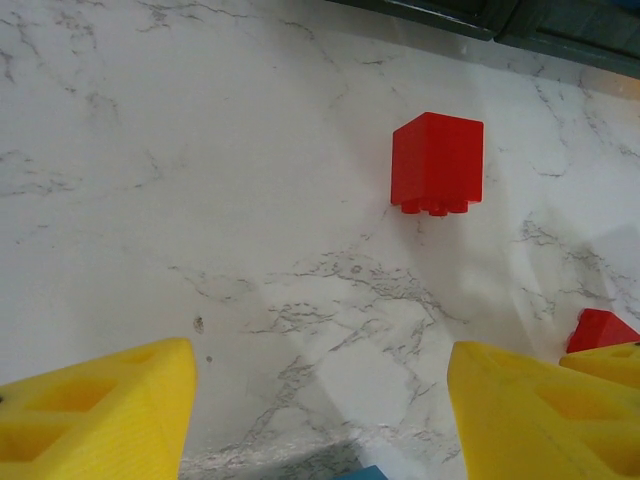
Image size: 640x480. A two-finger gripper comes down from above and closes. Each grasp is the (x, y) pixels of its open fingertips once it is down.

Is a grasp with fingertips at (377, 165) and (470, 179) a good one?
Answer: Yes

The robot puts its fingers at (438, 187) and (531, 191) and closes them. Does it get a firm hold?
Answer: No

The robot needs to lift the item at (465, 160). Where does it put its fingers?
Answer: [[356, 158], [487, 155]]

